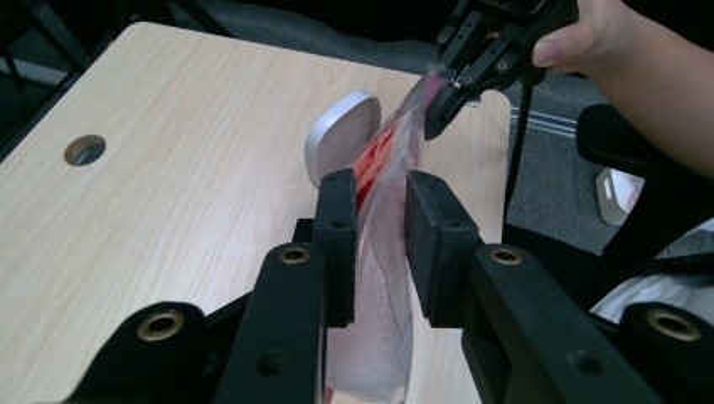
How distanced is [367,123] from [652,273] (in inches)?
15.74

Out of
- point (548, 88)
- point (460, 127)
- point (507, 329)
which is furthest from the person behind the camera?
point (548, 88)

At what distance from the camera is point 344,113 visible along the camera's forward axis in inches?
10.02

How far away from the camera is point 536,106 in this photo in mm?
1320

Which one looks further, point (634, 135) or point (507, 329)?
point (634, 135)

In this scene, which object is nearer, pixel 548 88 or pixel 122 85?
pixel 122 85

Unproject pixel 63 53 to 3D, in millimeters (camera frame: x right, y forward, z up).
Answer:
(-912, 1128, 464)

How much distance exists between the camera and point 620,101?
13.45 inches

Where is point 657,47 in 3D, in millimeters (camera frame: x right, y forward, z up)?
(250, 302, 128)

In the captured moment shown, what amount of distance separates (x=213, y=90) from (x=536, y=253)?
49.4 cm

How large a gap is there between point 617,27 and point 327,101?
0.327 m

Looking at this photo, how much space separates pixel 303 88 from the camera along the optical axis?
20.17 inches

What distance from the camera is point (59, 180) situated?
430 mm

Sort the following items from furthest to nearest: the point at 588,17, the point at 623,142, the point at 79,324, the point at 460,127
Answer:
the point at 460,127 → the point at 623,142 → the point at 79,324 → the point at 588,17

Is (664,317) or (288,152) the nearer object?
(664,317)

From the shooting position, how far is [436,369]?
13.37 inches

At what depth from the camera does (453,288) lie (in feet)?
0.287

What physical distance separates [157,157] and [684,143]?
0.572 metres

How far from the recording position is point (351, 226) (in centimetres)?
8.6

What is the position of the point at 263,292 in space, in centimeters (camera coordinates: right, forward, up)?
(-1.7, 6.6, -1.6)

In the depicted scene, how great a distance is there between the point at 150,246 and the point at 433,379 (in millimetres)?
320

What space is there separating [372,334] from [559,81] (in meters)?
1.570

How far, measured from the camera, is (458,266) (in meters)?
0.085
